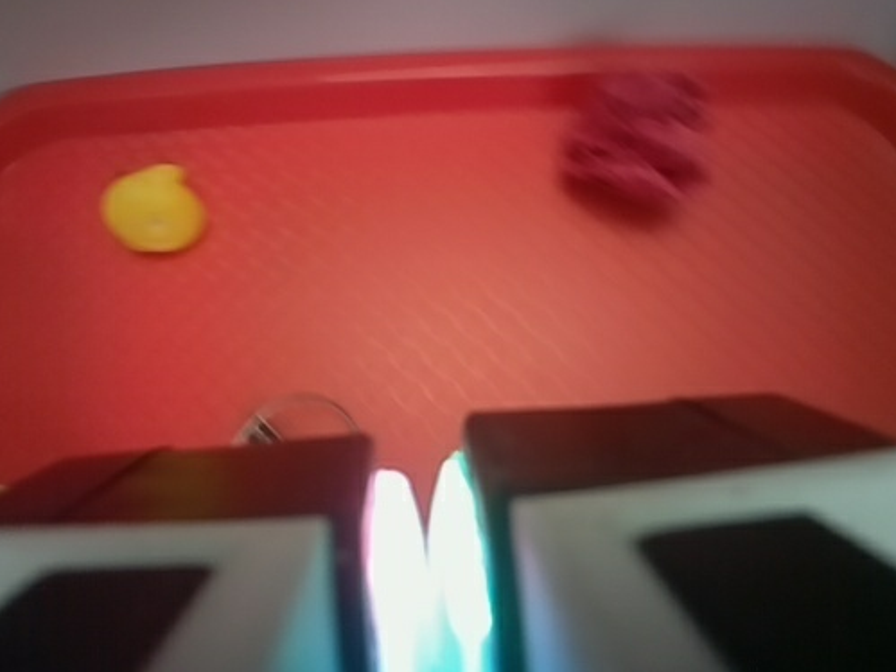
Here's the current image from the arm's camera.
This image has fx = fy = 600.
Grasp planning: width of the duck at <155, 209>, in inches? about 1.3 inches
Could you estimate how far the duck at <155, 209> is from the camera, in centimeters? about 21.1 centimeters
